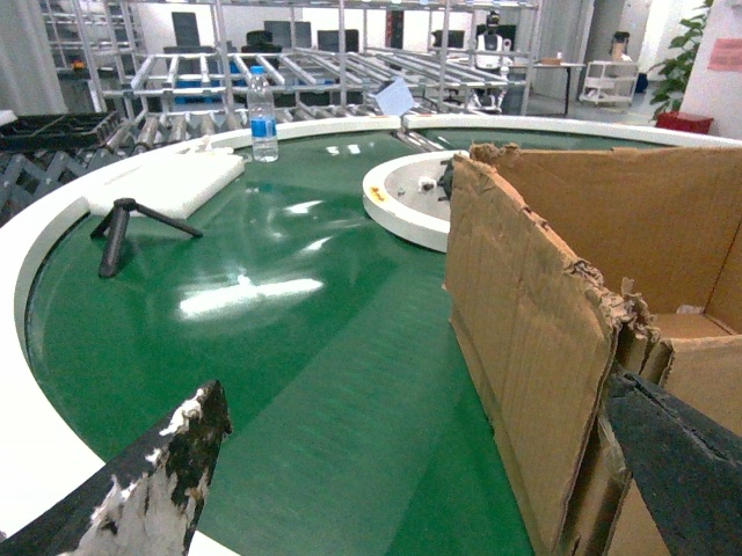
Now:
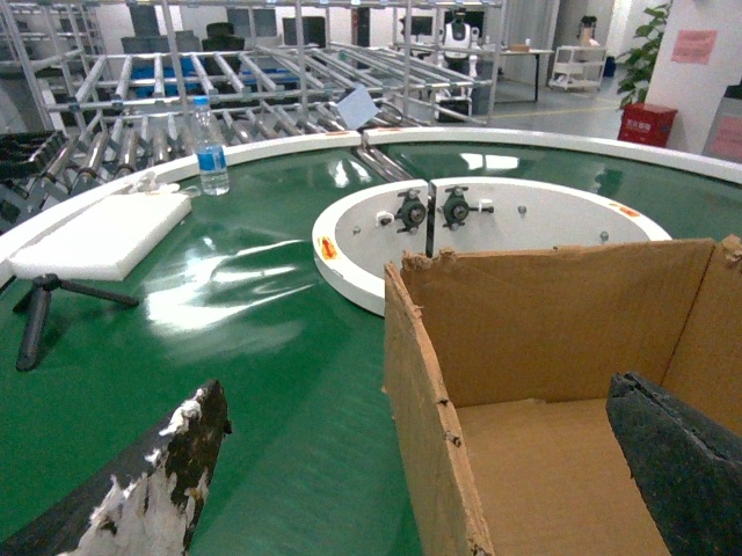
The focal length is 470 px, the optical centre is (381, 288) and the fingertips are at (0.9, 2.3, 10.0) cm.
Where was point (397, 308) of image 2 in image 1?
[469, 182]
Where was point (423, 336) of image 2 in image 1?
[503, 182]
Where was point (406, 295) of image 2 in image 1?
[479, 164]
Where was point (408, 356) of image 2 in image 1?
[481, 215]
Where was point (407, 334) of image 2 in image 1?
[481, 194]
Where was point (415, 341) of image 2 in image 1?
[493, 188]
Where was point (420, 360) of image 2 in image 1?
[501, 196]
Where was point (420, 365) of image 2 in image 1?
[500, 201]
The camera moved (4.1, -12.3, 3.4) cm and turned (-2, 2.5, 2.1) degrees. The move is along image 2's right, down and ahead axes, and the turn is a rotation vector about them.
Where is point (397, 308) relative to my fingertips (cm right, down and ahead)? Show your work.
In image 1: (469, 182)
Lens distortion: small
With the camera's turn undone = (469, 182) rotated by (2, -2.5, -2.1) degrees = (444, 163)
Parallax in y = 163 - 308 = -145 px
Pixels from centre = 163 - 288 = -125 px
Depth = (focal length × move down - pixels from centre × move ahead) / parallax = (470 × (-12.3) - (-125) × 3.4) / (-145) = (-5781 - (-425)) / (-145) = -5356 / (-145) = 36.9 cm
Right of the camera = (x - centre x) × depth / focal length = (397 - 381) × 36.9 / 470 = 1.3 cm
Down from the camera = (y - centre y) × depth / focal length = (308 - 288) × 36.9 / 470 = 1.6 cm
From the fingertips = (right, down, depth) - fingertips = (1.3, 1.6, 36.9) - (0.9, 2.3, 10.0) = (0.4, -0.7, 26.9) cm
Would the fingertips close on that exact spot? no
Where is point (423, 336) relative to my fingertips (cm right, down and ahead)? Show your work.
In image 1: (503, 182)
Lens distortion: small
With the camera's turn undone = (503, 182) rotated by (2, -2.5, -2.1) degrees = (478, 162)
Parallax in y = 162 - 336 = -174 px
Pixels from centre = 162 - 288 = -126 px
Depth = (focal length × move down - pixels from centre × move ahead) / parallax = (470 × (-12.3) - (-126) × 3.4) / (-174) = (-5781 - (-428.4)) / (-174) = -5352.6 / (-174) = 30.8 cm
Right of the camera = (x - centre x) × depth / focal length = (423 - 381) × 30.8 / 470 = 2.8 cm
Down from the camera = (y - centre y) × depth / focal length = (336 - 288) × 30.8 / 470 = 3.1 cm
From the fingertips = (right, down, depth) - fingertips = (2.8, 3.1, 30.8) - (0.9, 2.3, 10.0) = (1.9, 0.8, 20.8) cm
Would the fingertips close on that exact spot? no
